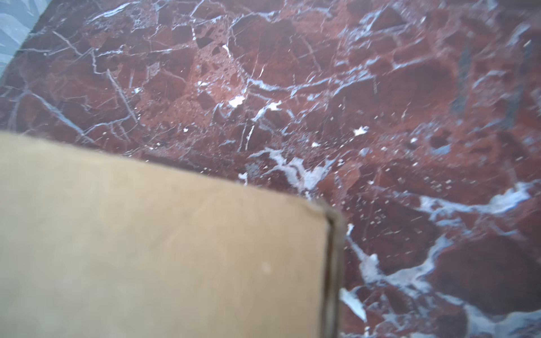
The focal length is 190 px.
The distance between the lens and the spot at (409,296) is 0.161 metres.
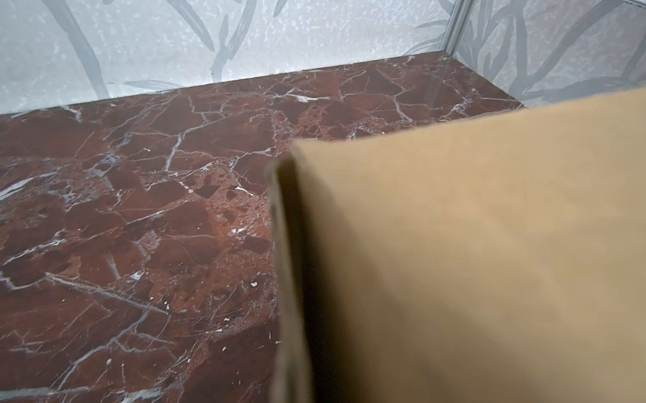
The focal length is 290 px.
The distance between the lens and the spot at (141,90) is 0.534 metres.
